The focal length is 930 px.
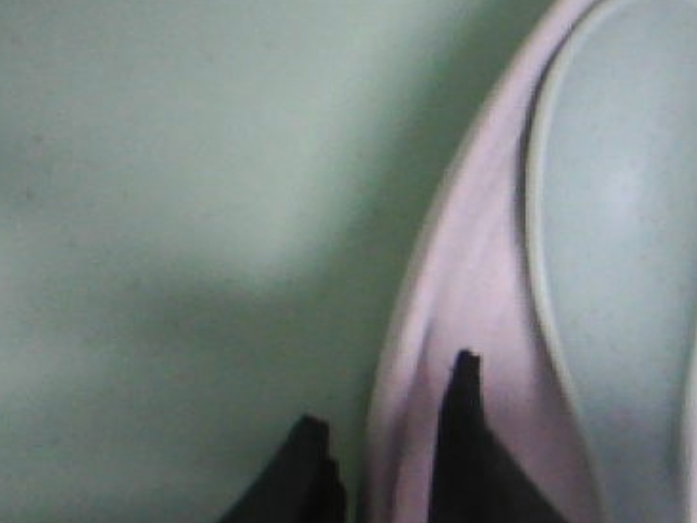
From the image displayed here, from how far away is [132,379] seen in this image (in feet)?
0.407

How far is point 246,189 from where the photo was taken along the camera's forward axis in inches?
5.16

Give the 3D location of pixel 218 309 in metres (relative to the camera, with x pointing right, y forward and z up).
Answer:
(-0.018, 0.129, -0.007)

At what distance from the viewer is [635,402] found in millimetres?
155

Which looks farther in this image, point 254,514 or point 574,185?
point 574,185

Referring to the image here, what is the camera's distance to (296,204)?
134 millimetres

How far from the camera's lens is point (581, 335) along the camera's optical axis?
149 millimetres

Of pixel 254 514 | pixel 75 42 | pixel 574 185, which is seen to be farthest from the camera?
pixel 574 185

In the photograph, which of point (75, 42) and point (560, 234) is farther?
point (560, 234)

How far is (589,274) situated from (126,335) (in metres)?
0.072

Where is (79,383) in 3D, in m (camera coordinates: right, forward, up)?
(-0.034, 0.121, -0.016)

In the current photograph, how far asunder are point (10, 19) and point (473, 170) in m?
0.063

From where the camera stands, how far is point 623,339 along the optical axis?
0.500 ft

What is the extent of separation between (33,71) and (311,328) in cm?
5.0

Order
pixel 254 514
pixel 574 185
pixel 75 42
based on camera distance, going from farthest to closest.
pixel 574 185 > pixel 75 42 > pixel 254 514

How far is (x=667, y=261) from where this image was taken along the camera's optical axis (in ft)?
0.505

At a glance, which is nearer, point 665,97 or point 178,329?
point 178,329

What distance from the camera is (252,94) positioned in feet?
0.432

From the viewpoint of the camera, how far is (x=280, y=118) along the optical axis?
13.3 centimetres

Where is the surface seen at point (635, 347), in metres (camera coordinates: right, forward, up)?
(0.048, 0.154, -0.014)

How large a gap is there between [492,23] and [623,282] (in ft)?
0.155

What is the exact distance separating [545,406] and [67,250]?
0.078 m

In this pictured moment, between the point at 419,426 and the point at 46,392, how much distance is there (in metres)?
0.051
